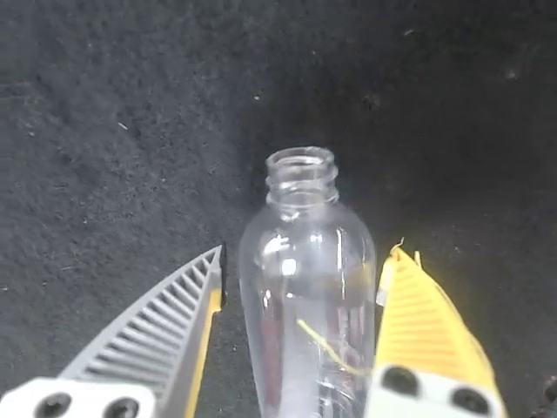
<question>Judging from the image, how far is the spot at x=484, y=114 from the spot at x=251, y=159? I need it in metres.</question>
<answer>approximately 0.075m</answer>
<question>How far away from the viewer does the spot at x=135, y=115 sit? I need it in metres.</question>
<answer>approximately 0.139m</answer>
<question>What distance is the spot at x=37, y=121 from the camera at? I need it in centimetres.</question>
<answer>approximately 14.6cm</answer>
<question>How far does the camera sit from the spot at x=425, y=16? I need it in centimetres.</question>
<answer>approximately 11.4cm</answer>
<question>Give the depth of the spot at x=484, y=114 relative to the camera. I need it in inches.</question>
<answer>approximately 4.8in</answer>
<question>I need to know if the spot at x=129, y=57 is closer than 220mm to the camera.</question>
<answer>yes</answer>
